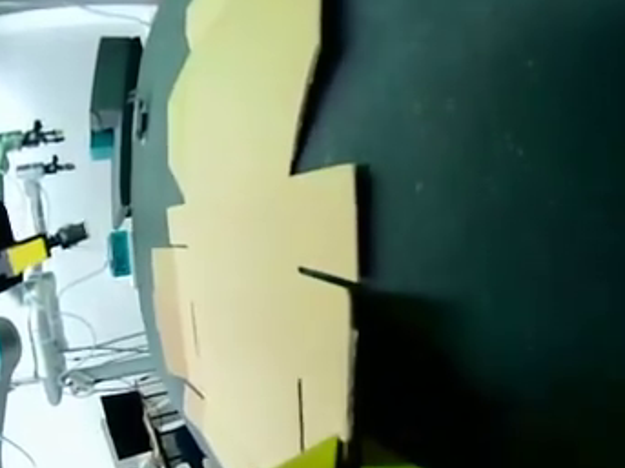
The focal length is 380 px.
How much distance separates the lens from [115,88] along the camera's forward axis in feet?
4.053

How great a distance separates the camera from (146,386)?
1899mm

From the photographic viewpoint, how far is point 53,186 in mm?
2596

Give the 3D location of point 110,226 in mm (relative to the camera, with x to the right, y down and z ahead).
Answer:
(-1666, -113, 2843)

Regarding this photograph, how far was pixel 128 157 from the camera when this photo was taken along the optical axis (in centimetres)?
127.6

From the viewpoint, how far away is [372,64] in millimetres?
112

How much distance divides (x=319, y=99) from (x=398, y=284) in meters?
0.076

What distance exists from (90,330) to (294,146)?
10.558 ft

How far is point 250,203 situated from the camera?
0.190m

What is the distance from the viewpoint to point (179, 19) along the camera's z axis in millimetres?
394

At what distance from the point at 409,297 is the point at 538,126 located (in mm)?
58

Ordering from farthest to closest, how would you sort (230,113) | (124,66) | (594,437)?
1. (124,66)
2. (230,113)
3. (594,437)

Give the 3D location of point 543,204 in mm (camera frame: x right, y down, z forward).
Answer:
(47, -8, 68)

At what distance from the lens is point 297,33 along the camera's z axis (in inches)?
5.69

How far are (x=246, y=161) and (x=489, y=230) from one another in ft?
0.456

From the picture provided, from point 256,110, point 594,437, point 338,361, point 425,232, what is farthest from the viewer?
point 256,110

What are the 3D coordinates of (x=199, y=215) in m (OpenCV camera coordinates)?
(-0.085, -0.015, 0.279)

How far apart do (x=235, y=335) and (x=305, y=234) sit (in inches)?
4.36

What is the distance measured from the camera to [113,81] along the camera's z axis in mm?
1231

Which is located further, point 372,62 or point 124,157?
point 124,157

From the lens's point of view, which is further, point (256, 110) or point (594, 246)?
point (256, 110)

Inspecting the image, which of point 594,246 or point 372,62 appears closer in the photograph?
point 594,246

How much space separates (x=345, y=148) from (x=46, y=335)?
5.799ft
